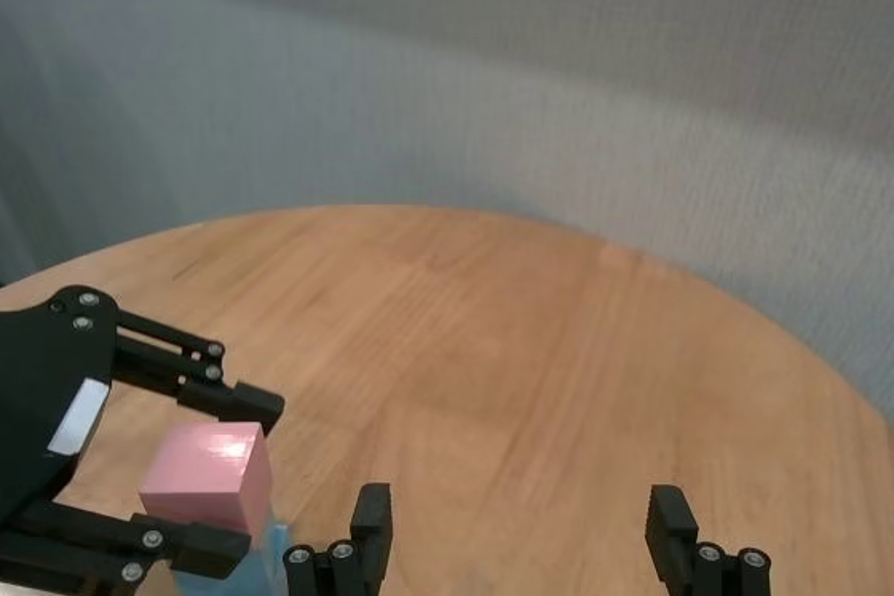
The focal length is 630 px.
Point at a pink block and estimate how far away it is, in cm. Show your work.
Position in the image: (211, 476)
Edge pixels: (157, 455), (271, 488)
Apparent span = sqrt((271 - 157)**2 + (488 - 455)**2) = 119 px
Physical span ~ 3.8 cm
Distance = focal length * physical span / apparent span = 630 * 3.8 / 119 = 20.1 cm
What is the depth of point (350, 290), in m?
0.44
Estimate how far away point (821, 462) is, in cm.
33.2
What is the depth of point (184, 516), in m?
0.19
